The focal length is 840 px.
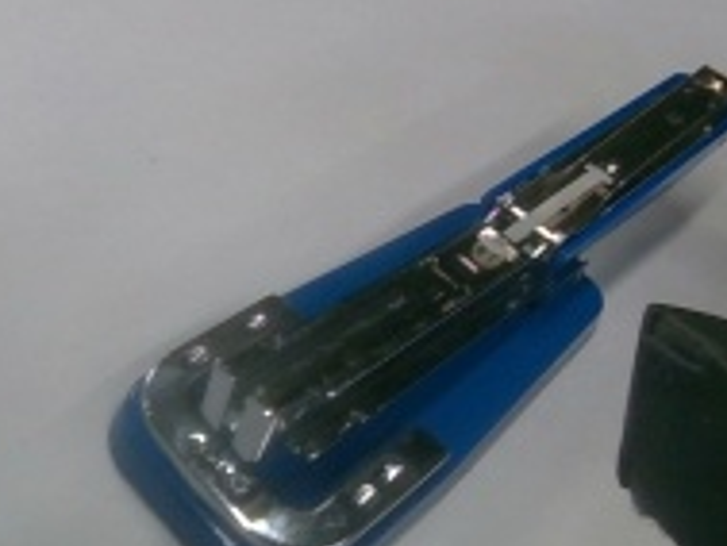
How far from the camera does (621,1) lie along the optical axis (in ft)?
1.353

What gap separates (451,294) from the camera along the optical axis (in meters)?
0.192

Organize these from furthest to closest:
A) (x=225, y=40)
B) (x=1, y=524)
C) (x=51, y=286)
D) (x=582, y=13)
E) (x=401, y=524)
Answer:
(x=582, y=13), (x=225, y=40), (x=51, y=286), (x=401, y=524), (x=1, y=524)

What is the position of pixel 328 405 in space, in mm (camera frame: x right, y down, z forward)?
(-7, 25, 158)

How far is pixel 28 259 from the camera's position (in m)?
0.198

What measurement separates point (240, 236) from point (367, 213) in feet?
0.138

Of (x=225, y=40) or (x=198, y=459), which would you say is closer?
(x=198, y=459)

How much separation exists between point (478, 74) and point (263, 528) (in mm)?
222

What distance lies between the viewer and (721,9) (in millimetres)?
439

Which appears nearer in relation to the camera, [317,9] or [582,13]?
[317,9]

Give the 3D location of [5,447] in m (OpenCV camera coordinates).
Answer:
(-0.073, 0.036, 0.161)

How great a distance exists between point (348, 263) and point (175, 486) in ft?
0.254

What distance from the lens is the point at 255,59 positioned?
0.957ft

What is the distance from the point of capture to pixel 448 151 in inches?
11.21

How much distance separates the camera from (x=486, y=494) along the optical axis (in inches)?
7.59

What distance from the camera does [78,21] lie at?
0.276 metres

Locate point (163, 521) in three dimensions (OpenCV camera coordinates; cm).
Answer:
(-4.0, 5.0, 16.1)

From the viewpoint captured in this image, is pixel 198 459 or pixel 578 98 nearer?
pixel 198 459

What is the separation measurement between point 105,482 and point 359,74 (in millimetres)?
188

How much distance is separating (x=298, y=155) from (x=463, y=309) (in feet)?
0.299

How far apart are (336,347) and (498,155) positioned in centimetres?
14.6

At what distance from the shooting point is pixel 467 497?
190 millimetres

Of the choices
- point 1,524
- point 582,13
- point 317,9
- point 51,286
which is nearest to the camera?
point 1,524
